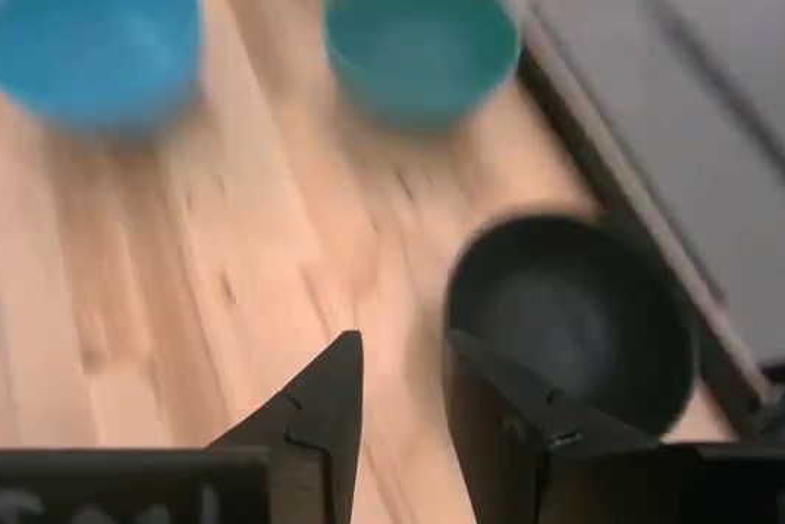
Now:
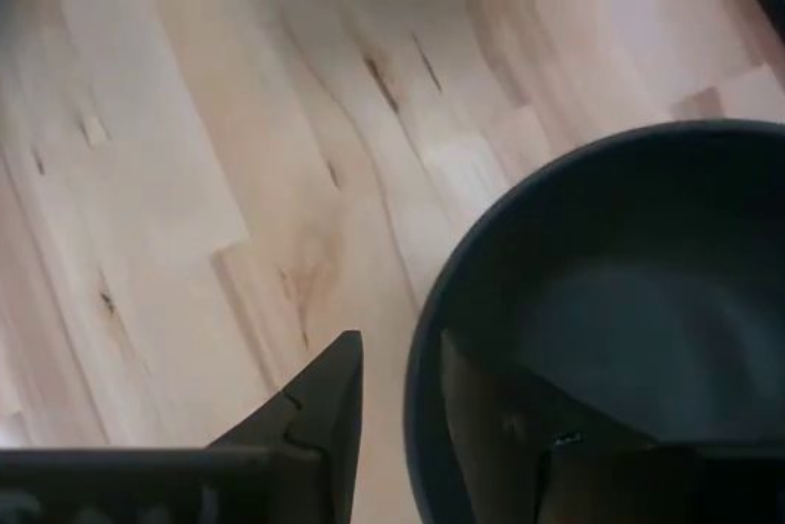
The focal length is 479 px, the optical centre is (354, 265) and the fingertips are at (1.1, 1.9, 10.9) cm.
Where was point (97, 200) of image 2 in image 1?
[227, 228]
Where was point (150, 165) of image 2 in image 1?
[264, 211]
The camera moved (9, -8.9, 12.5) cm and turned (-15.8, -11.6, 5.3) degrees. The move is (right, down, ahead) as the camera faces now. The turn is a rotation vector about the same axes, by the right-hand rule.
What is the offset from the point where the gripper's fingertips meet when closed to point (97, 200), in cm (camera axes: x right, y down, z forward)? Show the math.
Match in image 1: (227, 228)
Lens distortion: small
Corrected for the turn = (227, 228) rotated by (15.8, 11.6, -5.3) degrees = (314, 100)
Disparity in x = 314 - 97 = 217 px
Pixels from centre = 314 - 354 = -40 px
Depth = (focal length * move right - pixels from centre * move ahead) / disparity = (479 * 9 - (-40) * 12.5) / 217 = (4311 - (-500)) / 217 = 4811 / 217 = 22.2 cm
Right of the camera = (x - centre x) * depth / focal length = (97 - 354) * 22.2 / 479 = -11.9 cm
Down from the camera = (y - centre y) * depth / focal length = (200 - 265) * 22.2 / 479 = -3.0 cm
Offset = (right, down, depth) - fingertips = (-11.9, -3.0, 22.2) - (1.1, 1.9, 10.9) = (-13.0, -4.9, 11.3) cm
If I closed now, would that point be between the fingertips? no
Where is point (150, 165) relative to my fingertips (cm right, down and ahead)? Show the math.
Match in image 1: (264, 211)
Lens distortion: small
Corrected for the turn = (264, 211) rotated by (15.8, 11.6, -5.3) degrees = (348, 76)
Disparity in x = 348 - 150 = 198 px
Pixels from centre = 348 - 354 = -6 px
Depth = (focal length * move right - pixels from centre * move ahead) / disparity = (479 * 9 - (-6) * 12.5) / 198 = (4311 - (-75)) / 198 = 4386 / 198 = 22.2 cm
Right of the camera = (x - centre x) * depth / focal length = (150 - 354) * 22.2 / 479 = -9.5 cm
Down from the camera = (y - centre y) * depth / focal length = (165 - 265) * 22.2 / 479 = -4.6 cm
Offset = (right, down, depth) - fingertips = (-9.5, -4.6, 22.2) - (1.1, 1.9, 10.9) = (-10.6, -6.5, 11.3) cm
If I closed now, would that point be between the fingertips? no
